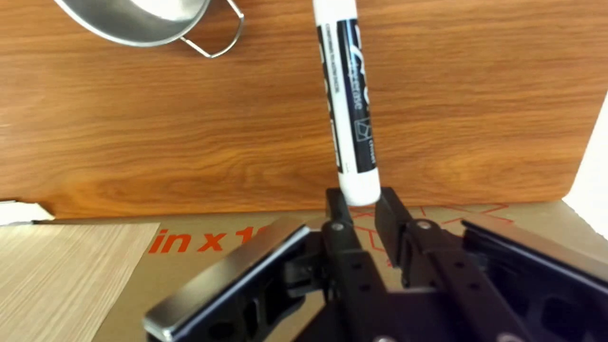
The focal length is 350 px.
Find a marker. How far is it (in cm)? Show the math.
Position in the image: (349, 141)
Endpoints: (328, 104), (368, 98)
Size in the image = √((368 - 328)² + (104 - 98)²) = 40 px
Physical size ≈ 1.7 cm
Distance = focal length × physical size / size in the image = 350 × 1.7 / 40 = 14.9 cm
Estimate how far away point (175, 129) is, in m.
0.292
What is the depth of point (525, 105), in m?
0.271
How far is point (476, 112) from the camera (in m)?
0.276
